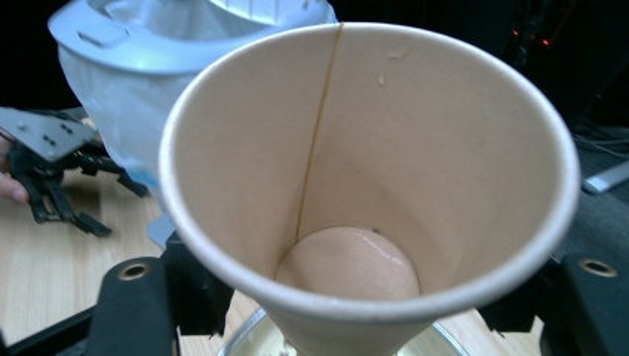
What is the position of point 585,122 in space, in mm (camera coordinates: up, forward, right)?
(289, 1671, 1417)

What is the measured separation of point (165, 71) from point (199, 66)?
2.1cm

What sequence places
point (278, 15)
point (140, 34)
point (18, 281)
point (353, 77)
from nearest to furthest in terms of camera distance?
point (353, 77)
point (140, 34)
point (278, 15)
point (18, 281)

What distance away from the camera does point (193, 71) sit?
0.661 ft

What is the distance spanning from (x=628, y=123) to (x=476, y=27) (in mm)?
991

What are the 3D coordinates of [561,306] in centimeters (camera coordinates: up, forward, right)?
(-2.4, 6.1, 4.7)

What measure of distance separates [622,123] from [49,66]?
2.60 meters

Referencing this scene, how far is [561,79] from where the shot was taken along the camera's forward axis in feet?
5.18

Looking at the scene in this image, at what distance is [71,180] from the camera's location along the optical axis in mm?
450

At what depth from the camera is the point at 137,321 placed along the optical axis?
53mm

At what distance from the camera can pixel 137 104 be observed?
220mm

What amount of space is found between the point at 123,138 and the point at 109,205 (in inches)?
8.62

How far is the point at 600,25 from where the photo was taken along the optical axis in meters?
1.37

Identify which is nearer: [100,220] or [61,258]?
[61,258]

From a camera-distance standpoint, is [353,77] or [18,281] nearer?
[353,77]

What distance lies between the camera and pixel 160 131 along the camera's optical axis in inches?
9.07

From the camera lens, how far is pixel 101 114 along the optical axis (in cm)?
24.3

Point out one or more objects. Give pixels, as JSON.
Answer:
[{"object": "cup", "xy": [356, 171]}]
